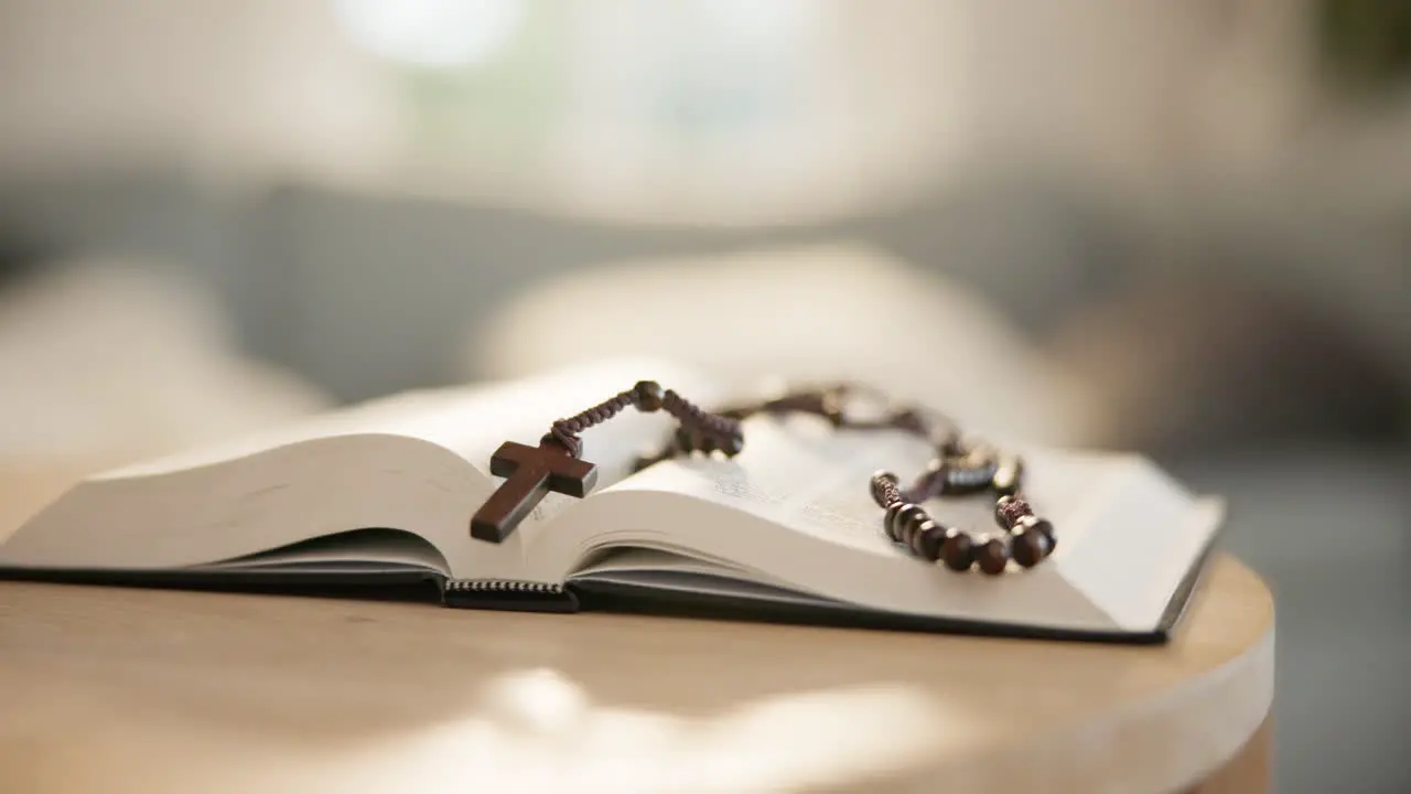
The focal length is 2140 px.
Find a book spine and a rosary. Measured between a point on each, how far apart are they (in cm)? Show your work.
Book spine: at (508, 596), depth ≈ 51.2 cm
Rosary: at (729, 440), depth ≈ 55.6 cm
Offset across the image ≈ 6.4 cm
Depth offset = 55.6 − 51.2 = 4.4 cm
Distance = √(offset across the image² + depth offset²) = √(6.4² + 4.4²) = 7.8 cm
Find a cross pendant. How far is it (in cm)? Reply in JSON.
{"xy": [528, 485], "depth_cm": 50.8}
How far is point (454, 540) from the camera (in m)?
0.517
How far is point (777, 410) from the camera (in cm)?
62.9
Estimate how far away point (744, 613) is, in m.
0.502
